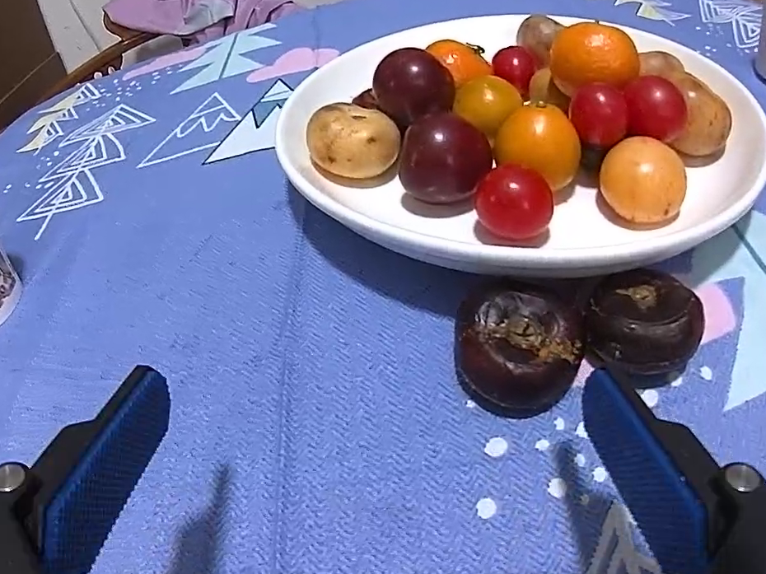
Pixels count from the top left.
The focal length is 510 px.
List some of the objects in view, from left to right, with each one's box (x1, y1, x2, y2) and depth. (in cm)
- small potato: [306, 103, 401, 180], 22.6 cm
- dark purple plum: [399, 112, 493, 204], 20.1 cm
- orange fruit: [426, 39, 493, 88], 25.7 cm
- dark brown fruit: [455, 282, 584, 418], 14.7 cm
- red cherry tomato: [474, 164, 553, 240], 18.1 cm
- red cherry tomato: [492, 45, 539, 100], 27.7 cm
- orange fruit: [493, 104, 582, 192], 19.5 cm
- small potato: [516, 15, 563, 65], 28.4 cm
- orange fruit: [549, 22, 641, 96], 21.8 cm
- red cherry tomato: [569, 82, 629, 148], 19.2 cm
- dark brown fruit: [584, 268, 704, 377], 13.8 cm
- orange fruit: [598, 137, 687, 226], 17.8 cm
- red cherry tomato: [624, 75, 688, 142], 18.9 cm
- small potato: [639, 50, 685, 81], 22.9 cm
- small potato: [669, 73, 732, 157], 19.6 cm

